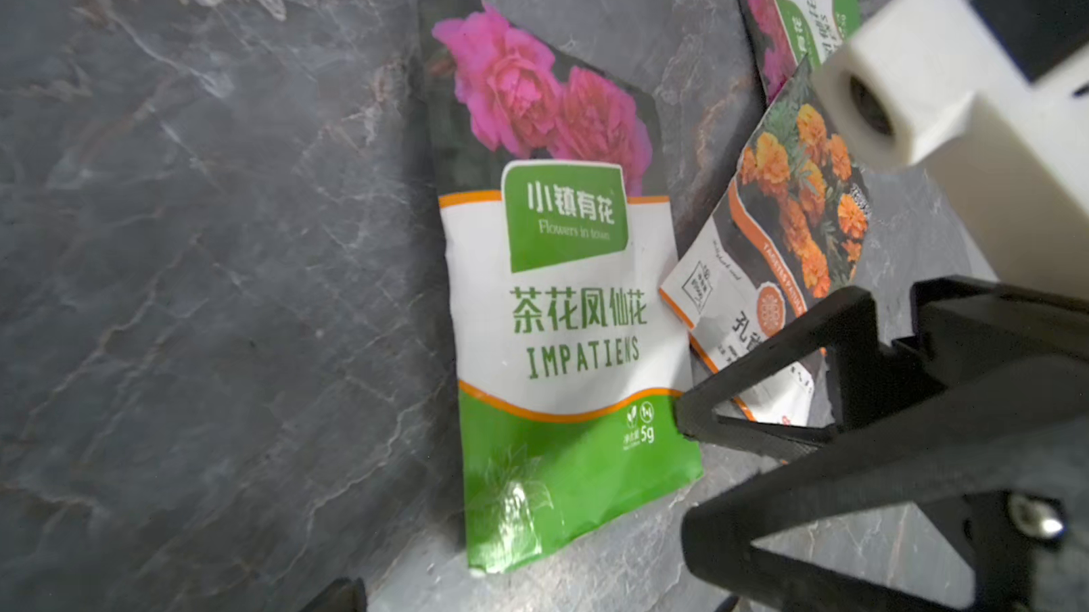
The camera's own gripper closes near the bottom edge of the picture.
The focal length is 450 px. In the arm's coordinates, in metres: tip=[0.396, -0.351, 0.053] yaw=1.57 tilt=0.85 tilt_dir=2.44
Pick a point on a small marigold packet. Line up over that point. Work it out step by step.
Small marigold packet: at (799, 206)
Going straight down, the gripper lands at: (497, 551)
Error right in the image ≈ 0.167 m
Error up in the image ≈ 0.132 m
Image right, in the arm's axes = (cos(yaw), sin(yaw)) = (cos(1.57), sin(1.57)) = (0.001, 1.000)
Image up, in the arm's axes = (-sin(yaw), cos(yaw)) = (-1.000, 0.001)
Move = error right * image right + error up * image up = 0.167 * (0.001, 1.000) + 0.132 * (-1.000, 0.001) = (-0.132, 0.167) m
Goal = tip + move = (0.396, -0.351) + (-0.132, 0.167) = (0.264, -0.184) m
Distance to move = sqrt((-0.132)^2 + 0.167^2) = 0.213 m
Lined up already (within 0.02 m)? 0.213 >= 0.02, so no
